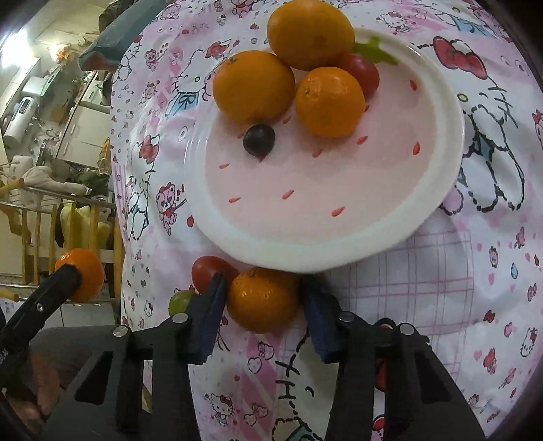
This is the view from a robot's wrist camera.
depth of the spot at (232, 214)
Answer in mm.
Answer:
137 mm.
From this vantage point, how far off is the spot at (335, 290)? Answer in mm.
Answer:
107 mm.
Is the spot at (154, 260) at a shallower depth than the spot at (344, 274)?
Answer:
No.
